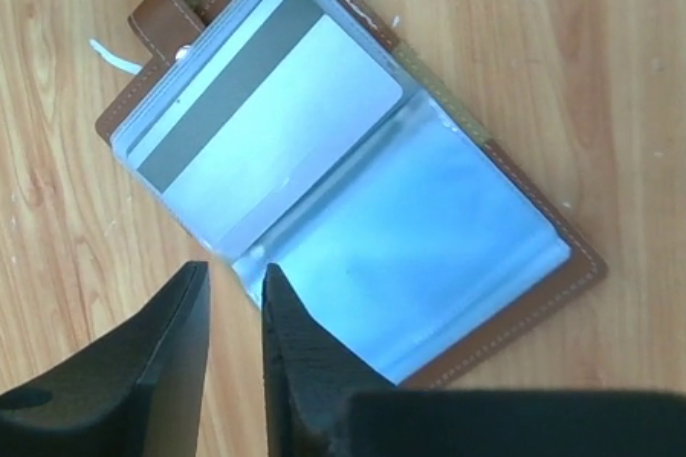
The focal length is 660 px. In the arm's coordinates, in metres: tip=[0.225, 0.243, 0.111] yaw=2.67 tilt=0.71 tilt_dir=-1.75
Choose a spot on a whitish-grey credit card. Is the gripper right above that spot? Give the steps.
Whitish-grey credit card: pixel (292, 92)
Where the gripper would land: (295, 206)
Gap right in the image: about -0.002 m
Gap up in the image: about 0.038 m
Image right, in the arm's axes = (cos(yaw), sin(yaw)) = (cos(2.67), sin(2.67)) = (-0.891, 0.454)
Image up, in the arm's axes = (-sin(yaw), cos(yaw)) = (-0.454, -0.891)
Move = gap right * image right + gap up * image up = -0.002 * (-0.891, 0.454) + 0.038 * (-0.454, -0.891) = (-0.015, -0.035) m
New position = tip + move = (0.225, 0.243) + (-0.015, -0.035) = (0.210, 0.208) m
Length of the move = sqrt((-0.015)^2 + (-0.035)^2) = 0.038 m
Lined up (within 0.02 m)? 0.038 >= 0.02, so no
